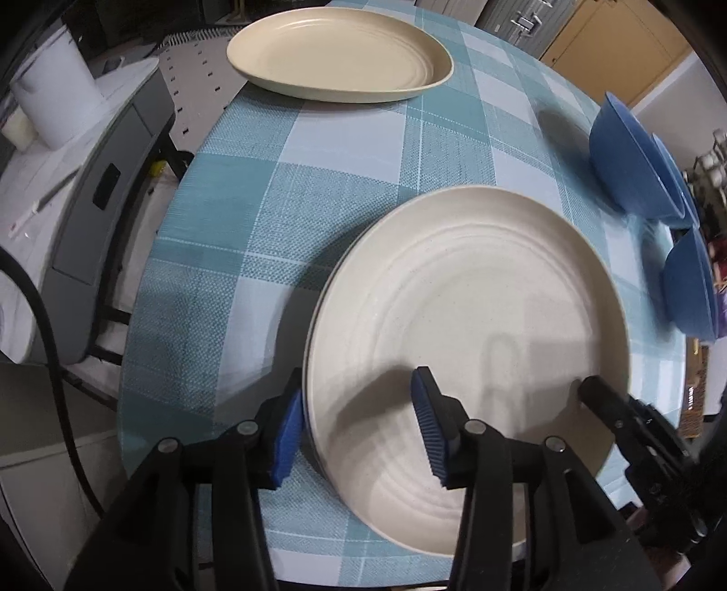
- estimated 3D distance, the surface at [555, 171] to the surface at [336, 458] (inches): 11.4
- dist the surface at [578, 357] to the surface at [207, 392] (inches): 9.0
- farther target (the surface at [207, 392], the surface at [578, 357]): surface at [578, 357]
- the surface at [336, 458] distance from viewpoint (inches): 4.1
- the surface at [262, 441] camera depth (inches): 2.7
